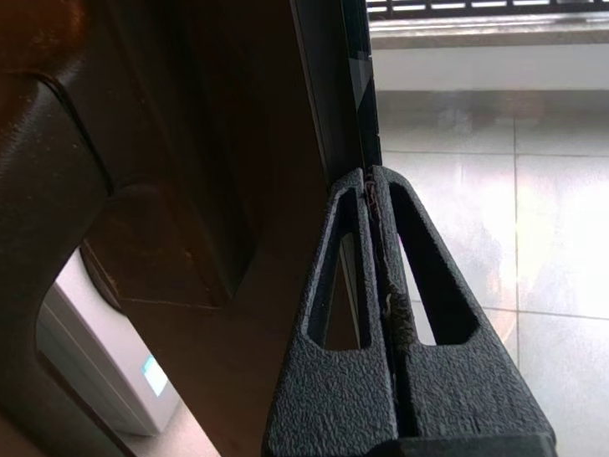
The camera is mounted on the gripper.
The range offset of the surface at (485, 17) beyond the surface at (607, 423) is 2.0 ft.
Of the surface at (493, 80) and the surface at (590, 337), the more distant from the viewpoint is the surface at (493, 80).
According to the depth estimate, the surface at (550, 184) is 4.9 ft from the camera.
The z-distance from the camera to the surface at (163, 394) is 3.7 ft.
